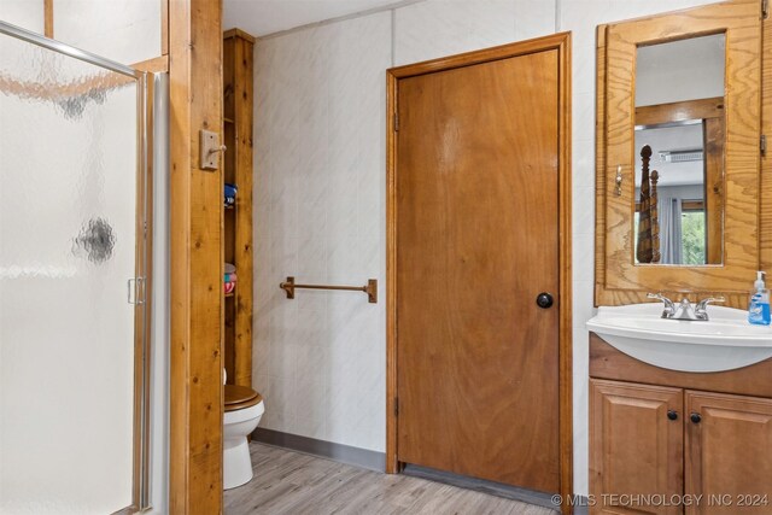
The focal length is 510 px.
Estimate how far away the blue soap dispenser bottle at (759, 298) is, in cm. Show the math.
Edge pixels: (760, 270), (759, 325)
Real size ≈ 19.1 cm
Size in pixels = √((760 − 759)² + (325 − 270)²) = 55 px
Depth = focal length × real size / size in pixels = 510 × 19.1 / 55 = 177.1 cm
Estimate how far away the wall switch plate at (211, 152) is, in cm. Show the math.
Edge pixels: (211, 130), (211, 170)
Real size ≈ 13.2 cm
Size in pixels = 170 − 130 = 40 px
Depth = focal length × real size / size in pixels = 510 × 13.2 / 40 = 168.3 cm
